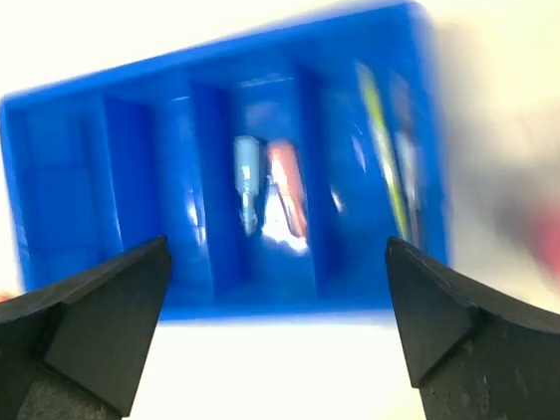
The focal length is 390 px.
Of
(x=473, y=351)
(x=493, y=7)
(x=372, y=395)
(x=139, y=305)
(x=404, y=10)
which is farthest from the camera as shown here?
(x=372, y=395)

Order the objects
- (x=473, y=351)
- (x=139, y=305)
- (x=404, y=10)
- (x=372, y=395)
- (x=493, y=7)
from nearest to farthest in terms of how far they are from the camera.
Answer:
(x=473, y=351)
(x=139, y=305)
(x=404, y=10)
(x=493, y=7)
(x=372, y=395)

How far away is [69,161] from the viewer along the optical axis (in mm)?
395

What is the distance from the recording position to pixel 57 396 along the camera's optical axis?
8.2 centimetres

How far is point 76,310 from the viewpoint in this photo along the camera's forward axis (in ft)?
0.289

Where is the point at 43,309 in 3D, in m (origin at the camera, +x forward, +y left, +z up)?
(0.081, 0.048, -0.020)

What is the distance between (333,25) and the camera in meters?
0.261

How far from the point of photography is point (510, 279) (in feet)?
0.976

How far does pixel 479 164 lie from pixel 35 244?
0.386m

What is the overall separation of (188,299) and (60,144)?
20.6 centimetres

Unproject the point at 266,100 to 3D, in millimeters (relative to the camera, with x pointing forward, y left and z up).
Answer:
(350, 12, 99)

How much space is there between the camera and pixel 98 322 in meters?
0.097

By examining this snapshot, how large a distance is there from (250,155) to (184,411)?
279 millimetres

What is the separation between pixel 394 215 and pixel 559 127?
0.136 meters

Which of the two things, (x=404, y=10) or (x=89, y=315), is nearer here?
(x=89, y=315)

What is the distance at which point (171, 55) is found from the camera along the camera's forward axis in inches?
11.37

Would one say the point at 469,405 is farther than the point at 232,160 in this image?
No

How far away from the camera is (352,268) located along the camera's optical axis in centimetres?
32.8

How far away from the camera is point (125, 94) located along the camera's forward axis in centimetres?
33.8

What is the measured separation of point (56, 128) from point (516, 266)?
0.429 metres

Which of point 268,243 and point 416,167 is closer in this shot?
point 416,167

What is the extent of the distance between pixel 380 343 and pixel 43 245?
31.5cm

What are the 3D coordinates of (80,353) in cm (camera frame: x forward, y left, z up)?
(9.0, 4.5, -3.2)
